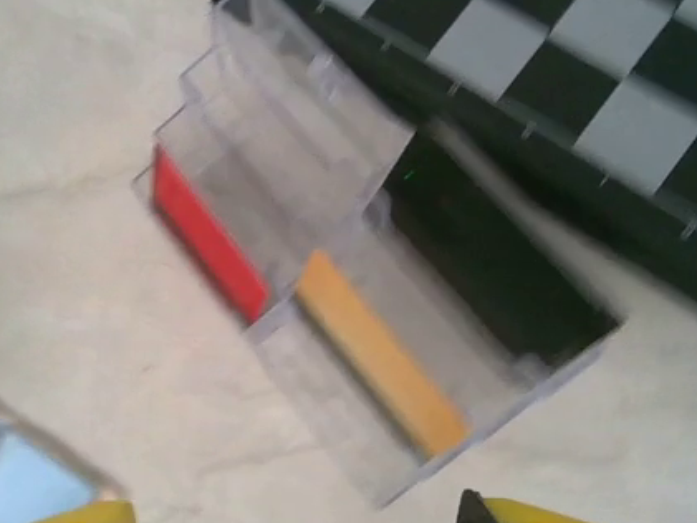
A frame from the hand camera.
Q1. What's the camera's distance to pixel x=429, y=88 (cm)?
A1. 31.4 cm

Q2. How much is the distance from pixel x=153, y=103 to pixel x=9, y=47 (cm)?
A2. 10.6 cm

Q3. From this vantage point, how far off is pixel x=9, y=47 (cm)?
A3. 38.5 cm

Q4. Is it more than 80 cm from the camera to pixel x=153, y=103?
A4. no

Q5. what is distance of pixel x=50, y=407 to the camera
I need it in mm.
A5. 327 mm

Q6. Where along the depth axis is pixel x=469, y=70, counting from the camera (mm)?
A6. 314 mm

